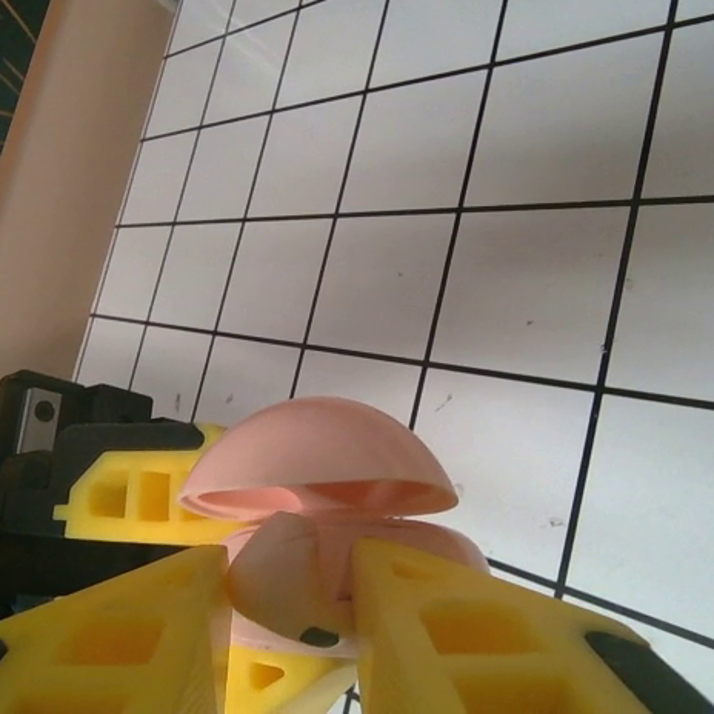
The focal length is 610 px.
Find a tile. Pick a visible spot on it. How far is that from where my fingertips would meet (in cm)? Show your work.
Where the fingertips would meet: pixel (288, 575), depth ≈ 9.3 cm
Tile: pixel (563, 114), depth ≈ 35.1 cm
Forward = object depth - fingertip depth = 35.1 - 9.3 = 25.8 cm
Right of the fingertips ≈ 16.6 cm
Down from the fingertips ≈ -17.2 cm
Distance = sqrt(forward^2 + right^2 + down^2) = sqrt(25.8^2 + 16.6^2 + (-17.2)^2) = 35.2 cm
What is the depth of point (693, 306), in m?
0.29
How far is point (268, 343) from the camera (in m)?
0.47
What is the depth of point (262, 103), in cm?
54.3
